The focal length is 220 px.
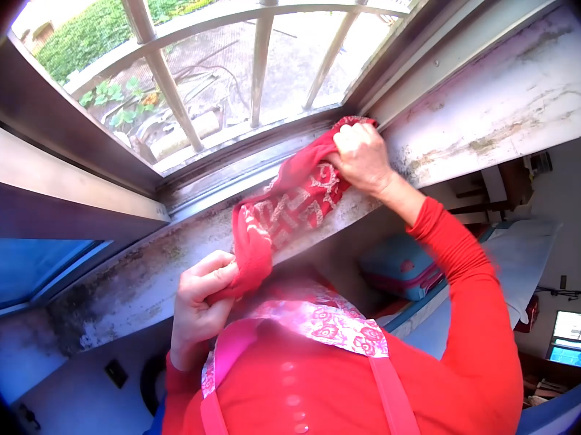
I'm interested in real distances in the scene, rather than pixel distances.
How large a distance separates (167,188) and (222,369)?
11.14 inches

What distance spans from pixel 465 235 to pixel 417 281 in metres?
0.715

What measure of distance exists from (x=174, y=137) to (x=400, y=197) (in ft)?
5.546

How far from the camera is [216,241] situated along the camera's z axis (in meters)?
0.350

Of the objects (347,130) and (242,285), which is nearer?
(242,285)

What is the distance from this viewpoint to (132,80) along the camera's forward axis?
4.615ft

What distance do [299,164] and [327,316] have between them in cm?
22.3

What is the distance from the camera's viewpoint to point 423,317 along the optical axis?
846mm

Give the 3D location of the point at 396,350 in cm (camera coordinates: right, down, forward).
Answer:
(11.5, 14.6, 19.1)

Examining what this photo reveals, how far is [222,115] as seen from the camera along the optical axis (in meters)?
1.634

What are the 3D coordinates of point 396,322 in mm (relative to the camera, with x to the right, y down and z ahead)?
(486, 486, 865)

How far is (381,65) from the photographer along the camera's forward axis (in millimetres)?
235

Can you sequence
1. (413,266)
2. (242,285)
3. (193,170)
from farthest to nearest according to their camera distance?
(413,266), (193,170), (242,285)

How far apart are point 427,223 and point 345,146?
17.2cm

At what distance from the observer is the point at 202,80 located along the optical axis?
158.3 centimetres

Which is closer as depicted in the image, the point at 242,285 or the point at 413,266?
the point at 242,285

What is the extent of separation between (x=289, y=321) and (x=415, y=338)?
0.969 meters

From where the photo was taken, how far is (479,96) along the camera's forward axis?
0.163m

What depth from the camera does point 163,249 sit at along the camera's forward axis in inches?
12.91

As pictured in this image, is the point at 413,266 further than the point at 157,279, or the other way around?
the point at 413,266

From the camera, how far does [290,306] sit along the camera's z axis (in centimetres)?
30.2

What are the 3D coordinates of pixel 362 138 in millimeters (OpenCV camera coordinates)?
(112, -123, 321)

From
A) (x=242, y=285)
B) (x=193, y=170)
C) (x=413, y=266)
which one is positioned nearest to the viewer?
(x=242, y=285)
